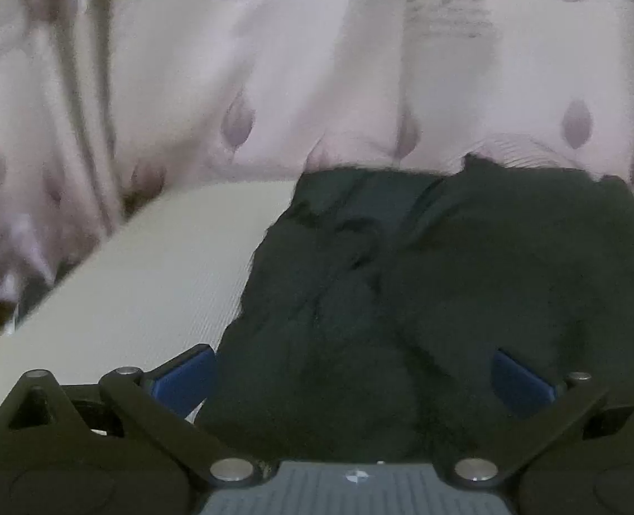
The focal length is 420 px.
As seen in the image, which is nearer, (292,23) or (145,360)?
(145,360)

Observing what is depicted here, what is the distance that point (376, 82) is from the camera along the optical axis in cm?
51.9

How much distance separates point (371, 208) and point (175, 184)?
0.397 meters

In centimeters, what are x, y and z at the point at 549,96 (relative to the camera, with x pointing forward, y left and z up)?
(47.9, -31.7, 22.4)

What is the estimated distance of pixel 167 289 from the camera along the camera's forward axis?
1.243 feet

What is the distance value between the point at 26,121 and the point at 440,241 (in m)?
0.732

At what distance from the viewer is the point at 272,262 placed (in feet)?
0.967

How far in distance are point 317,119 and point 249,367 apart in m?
0.426

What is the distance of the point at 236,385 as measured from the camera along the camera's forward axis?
0.694ft

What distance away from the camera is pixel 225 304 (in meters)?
0.351

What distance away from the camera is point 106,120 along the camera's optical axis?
0.528m

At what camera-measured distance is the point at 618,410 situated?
0.069 metres

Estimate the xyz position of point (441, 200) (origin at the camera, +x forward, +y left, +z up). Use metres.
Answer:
(0.316, -0.098, 0.045)

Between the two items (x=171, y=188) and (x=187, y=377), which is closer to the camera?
(x=187, y=377)

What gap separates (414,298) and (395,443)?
9.1cm

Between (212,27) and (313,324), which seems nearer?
(313,324)

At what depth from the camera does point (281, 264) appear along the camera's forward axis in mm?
290

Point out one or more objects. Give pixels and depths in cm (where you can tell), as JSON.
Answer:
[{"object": "dark garment", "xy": [499, 290]}, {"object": "patterned curtain", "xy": [305, 62], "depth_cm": 52.2}]
